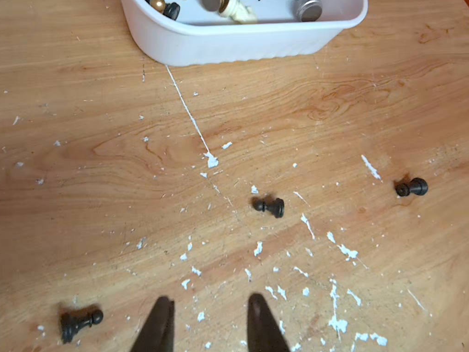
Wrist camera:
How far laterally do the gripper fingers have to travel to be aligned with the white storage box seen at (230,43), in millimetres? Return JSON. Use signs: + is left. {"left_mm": -18}
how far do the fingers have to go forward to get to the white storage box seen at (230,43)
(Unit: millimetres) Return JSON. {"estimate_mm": 197}
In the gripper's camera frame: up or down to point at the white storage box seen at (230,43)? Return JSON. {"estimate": "up"}
